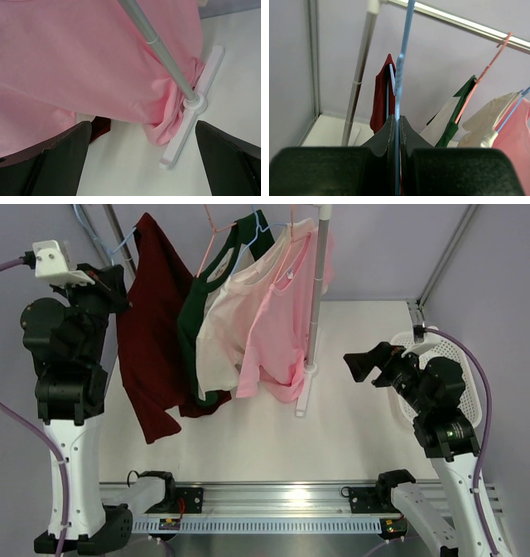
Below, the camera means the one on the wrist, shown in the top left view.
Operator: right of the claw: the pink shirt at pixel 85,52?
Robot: No
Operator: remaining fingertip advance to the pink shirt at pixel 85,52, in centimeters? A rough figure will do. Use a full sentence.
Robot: The approach-axis offset between the TCP and the pink shirt at pixel 85,52 is 18 cm.
